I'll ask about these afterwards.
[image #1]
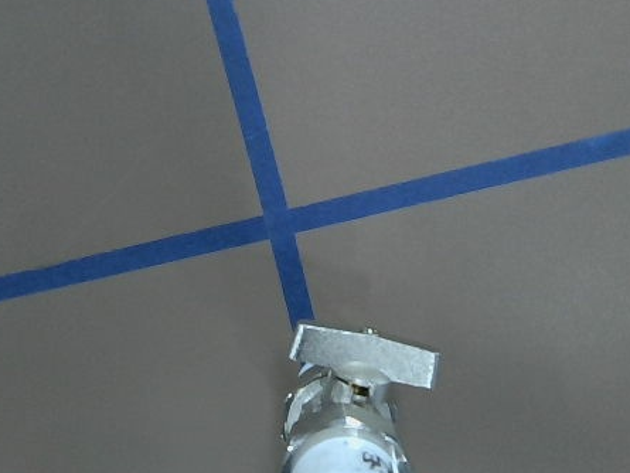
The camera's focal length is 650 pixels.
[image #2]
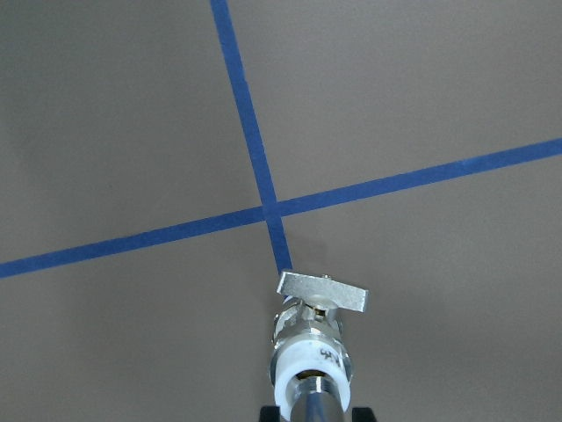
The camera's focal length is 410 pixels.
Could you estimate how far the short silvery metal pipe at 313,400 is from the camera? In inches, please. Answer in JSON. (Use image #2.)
{"estimate_in": 6.3}
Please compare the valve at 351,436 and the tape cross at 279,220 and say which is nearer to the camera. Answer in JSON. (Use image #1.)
{"estimate": "valve"}
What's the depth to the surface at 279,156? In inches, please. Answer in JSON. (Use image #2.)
{"estimate_in": 10.1}
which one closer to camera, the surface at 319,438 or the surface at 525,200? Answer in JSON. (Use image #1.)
{"estimate": "surface at 319,438"}
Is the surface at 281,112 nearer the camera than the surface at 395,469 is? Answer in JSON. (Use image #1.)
{"estimate": false}
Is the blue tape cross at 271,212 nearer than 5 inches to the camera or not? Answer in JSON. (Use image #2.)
{"estimate": false}
